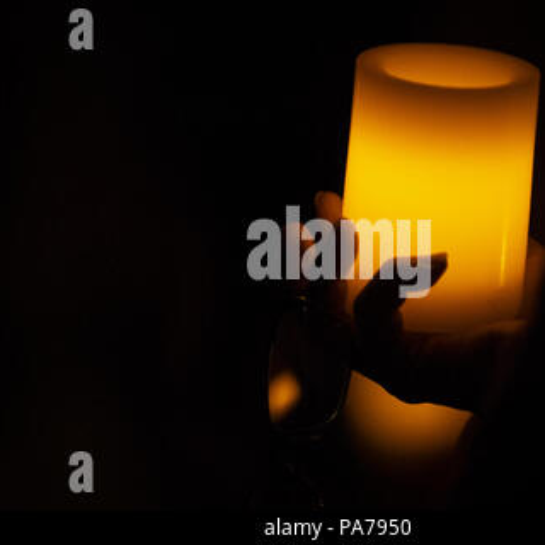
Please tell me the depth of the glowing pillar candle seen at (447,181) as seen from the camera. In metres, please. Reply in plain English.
From where the picture was taken, the glowing pillar candle seen at (447,181) is about 0.524 metres away.

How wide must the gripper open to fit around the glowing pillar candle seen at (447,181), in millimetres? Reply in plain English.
The glowing pillar candle seen at (447,181) is approximately 72 millimetres in width.

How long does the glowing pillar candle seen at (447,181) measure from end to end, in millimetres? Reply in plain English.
Lengthwise, the glowing pillar candle seen at (447,181) comes in at around 155 millimetres.

